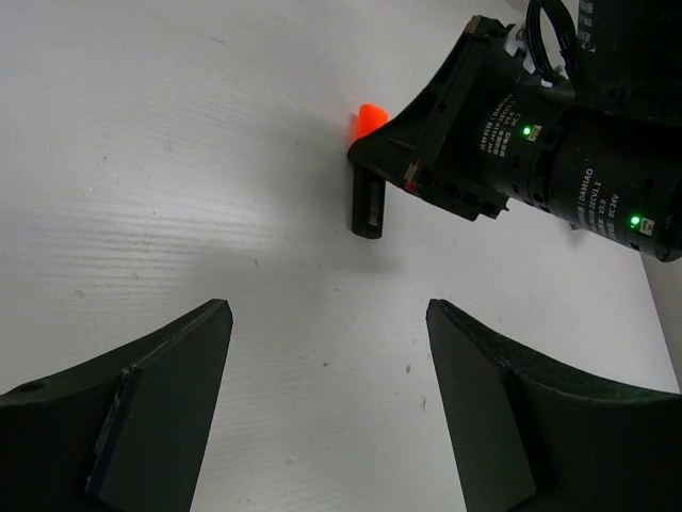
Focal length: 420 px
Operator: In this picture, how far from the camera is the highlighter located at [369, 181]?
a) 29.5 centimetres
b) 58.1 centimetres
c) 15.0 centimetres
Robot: a) 29.5 centimetres
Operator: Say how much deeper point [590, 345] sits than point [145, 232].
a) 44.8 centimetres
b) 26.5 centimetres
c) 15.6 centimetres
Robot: b) 26.5 centimetres
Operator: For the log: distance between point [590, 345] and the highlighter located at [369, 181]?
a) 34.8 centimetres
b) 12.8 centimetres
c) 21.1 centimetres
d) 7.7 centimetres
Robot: a) 34.8 centimetres
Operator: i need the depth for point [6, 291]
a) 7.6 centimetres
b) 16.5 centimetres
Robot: b) 16.5 centimetres
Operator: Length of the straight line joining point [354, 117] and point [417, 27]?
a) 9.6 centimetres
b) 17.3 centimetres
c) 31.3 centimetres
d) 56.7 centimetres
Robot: b) 17.3 centimetres
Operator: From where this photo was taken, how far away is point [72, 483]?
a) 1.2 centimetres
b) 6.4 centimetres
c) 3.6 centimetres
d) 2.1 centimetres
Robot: b) 6.4 centimetres
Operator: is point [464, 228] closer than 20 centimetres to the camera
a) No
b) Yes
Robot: a) No
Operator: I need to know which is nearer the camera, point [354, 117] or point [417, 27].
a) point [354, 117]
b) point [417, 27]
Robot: a) point [354, 117]
